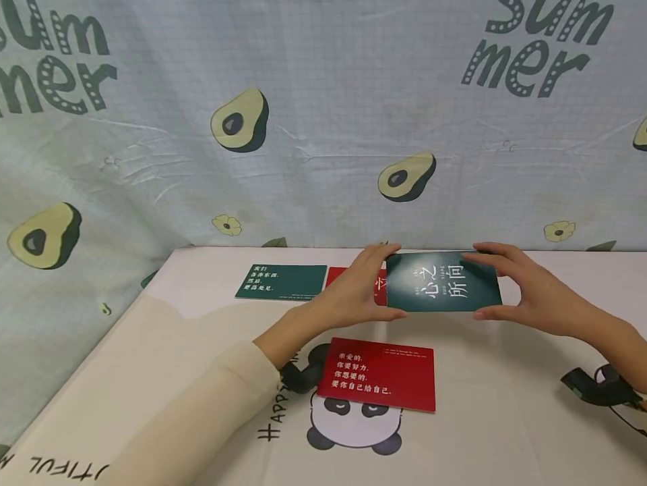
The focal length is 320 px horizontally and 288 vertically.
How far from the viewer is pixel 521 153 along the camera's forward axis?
472 millimetres

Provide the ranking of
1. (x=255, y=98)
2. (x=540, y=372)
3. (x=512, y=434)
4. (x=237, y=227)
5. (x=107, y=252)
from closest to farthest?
(x=512, y=434)
(x=540, y=372)
(x=255, y=98)
(x=107, y=252)
(x=237, y=227)

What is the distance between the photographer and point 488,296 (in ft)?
1.30

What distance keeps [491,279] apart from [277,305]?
0.32 meters

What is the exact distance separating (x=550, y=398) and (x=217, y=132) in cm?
59.4

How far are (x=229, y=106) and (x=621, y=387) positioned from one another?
602 millimetres

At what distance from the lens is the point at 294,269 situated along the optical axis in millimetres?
594

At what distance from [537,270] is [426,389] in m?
0.21

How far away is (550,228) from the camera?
0.55 m

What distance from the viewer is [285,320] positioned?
1.220 ft

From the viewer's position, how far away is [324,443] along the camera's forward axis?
35.5 cm

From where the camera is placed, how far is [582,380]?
32.6 cm

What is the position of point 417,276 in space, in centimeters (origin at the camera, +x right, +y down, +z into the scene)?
(12.7, 5.1, 42.4)

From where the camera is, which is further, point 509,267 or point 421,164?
point 421,164

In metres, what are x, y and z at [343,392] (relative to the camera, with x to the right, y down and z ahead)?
(0.025, 0.204, 0.397)

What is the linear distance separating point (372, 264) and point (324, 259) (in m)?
0.22

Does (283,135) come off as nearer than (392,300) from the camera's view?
No

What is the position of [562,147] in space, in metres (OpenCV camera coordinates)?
(0.360, -0.159, 0.458)

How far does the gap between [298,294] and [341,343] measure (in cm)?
12.8

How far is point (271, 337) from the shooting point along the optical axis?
354mm

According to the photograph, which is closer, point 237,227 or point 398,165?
point 398,165

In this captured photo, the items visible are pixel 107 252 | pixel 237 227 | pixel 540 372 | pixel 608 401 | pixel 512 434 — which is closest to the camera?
pixel 608 401

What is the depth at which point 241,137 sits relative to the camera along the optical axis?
508mm
